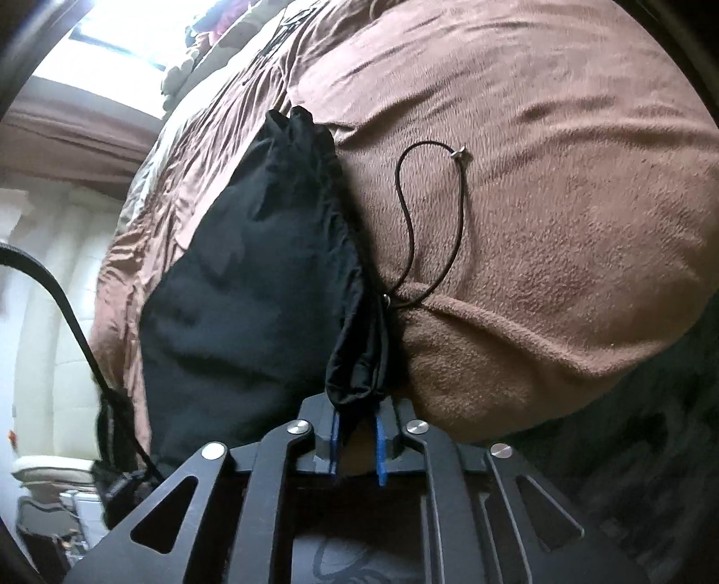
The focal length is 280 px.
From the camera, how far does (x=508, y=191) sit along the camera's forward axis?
0.375 feet

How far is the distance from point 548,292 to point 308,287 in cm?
12.6

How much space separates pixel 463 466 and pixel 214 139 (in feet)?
2.101

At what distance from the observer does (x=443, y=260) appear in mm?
134

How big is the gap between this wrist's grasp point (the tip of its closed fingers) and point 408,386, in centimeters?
2.5

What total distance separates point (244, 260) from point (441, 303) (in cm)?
15.1

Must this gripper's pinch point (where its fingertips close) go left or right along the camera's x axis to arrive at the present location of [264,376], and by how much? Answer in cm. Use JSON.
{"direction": "left", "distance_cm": 5.9}

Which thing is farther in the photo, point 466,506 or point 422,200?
point 422,200

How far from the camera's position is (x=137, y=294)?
0.713m

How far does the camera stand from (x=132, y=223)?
907mm

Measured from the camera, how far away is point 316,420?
89 millimetres

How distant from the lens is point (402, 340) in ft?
0.462

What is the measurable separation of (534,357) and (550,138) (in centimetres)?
10.9

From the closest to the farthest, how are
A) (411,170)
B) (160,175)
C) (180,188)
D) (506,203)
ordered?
(506,203) → (411,170) → (180,188) → (160,175)

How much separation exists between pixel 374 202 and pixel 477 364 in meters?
0.110

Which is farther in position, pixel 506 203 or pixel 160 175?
pixel 160 175

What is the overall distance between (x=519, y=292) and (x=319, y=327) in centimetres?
10.5

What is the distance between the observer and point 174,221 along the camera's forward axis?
515 mm

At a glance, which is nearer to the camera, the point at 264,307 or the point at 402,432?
the point at 402,432

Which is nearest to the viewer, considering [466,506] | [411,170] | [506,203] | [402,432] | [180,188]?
[466,506]

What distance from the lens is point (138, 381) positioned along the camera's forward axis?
609mm

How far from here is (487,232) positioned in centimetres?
12.0

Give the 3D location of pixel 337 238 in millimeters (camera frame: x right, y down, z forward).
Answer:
(-12, -39, 158)

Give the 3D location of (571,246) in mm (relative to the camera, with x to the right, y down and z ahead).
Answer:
(91, -26, 94)

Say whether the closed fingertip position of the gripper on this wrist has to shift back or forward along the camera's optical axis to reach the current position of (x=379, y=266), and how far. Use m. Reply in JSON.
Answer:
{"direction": "forward", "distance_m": 0.029}

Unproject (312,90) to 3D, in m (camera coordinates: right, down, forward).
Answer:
(-0.052, -0.248, 0.253)

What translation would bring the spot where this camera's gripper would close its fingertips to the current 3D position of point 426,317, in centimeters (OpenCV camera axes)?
(3.1, -3.1, 0.4)
